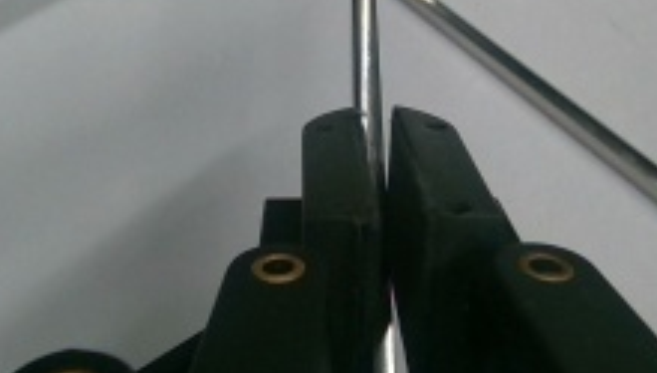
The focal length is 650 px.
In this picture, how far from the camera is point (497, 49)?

179 mm

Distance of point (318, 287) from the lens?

68 mm

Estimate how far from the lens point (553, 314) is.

64 mm

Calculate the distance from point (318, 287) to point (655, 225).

130 mm

